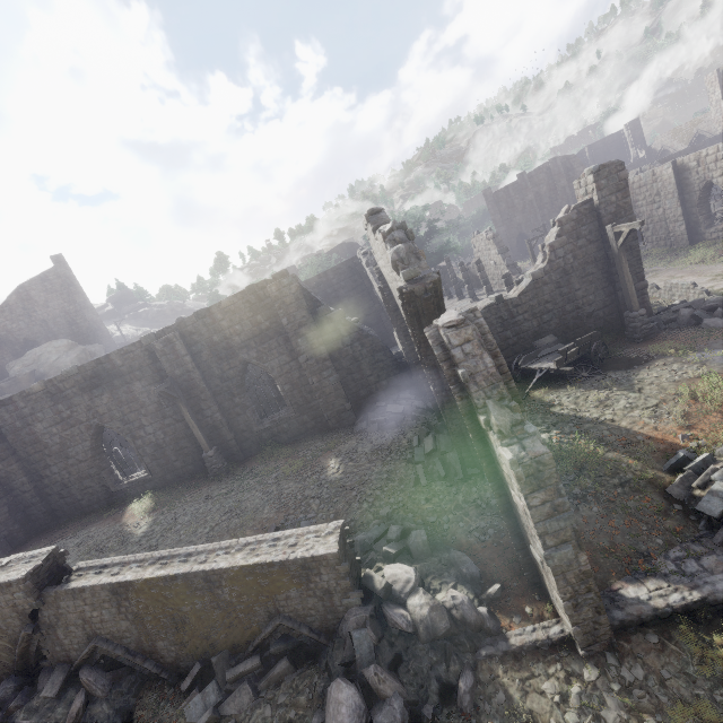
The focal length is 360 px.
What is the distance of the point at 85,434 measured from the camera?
16594 mm

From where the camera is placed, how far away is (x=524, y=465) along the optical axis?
5199 mm

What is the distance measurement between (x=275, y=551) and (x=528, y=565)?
195 inches

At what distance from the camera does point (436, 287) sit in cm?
795

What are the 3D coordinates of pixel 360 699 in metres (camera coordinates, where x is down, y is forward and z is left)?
(5.72, 6.11, 0.01)

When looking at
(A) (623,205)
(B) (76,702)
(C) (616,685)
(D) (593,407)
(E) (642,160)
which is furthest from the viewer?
(E) (642,160)

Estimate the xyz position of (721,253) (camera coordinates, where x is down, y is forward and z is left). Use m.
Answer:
(-6.34, 21.23, -21.13)

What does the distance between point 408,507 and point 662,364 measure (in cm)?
989

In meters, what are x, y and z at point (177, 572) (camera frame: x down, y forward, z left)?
(4.17, 7.15, 3.63)

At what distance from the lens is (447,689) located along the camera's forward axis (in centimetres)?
614

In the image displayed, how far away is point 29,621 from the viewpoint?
756 cm

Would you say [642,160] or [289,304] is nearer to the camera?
[289,304]

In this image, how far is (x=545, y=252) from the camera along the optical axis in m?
15.8

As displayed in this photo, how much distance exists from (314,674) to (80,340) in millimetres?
51528

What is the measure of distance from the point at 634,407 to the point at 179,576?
12236 millimetres

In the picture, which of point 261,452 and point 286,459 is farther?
point 261,452

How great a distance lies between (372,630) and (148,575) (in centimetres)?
453

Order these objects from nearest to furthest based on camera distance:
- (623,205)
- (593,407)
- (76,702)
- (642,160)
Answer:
(76,702), (593,407), (623,205), (642,160)

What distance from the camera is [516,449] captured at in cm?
533

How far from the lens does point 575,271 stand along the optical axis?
52.0 feet

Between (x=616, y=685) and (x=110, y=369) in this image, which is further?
(x=110, y=369)

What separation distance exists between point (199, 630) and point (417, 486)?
614 centimetres

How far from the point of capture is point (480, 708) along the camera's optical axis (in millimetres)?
5867
